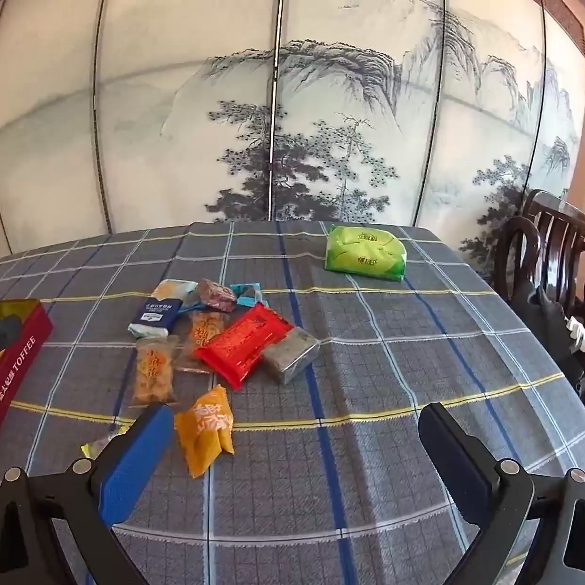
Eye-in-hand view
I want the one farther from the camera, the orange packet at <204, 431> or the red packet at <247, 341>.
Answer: the red packet
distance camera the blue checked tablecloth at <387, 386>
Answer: 32.0 centimeters
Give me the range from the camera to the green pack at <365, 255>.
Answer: 48.6 centimeters
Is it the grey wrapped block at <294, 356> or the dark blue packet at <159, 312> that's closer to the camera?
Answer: the grey wrapped block
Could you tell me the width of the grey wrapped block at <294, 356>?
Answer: 4.1 centimeters
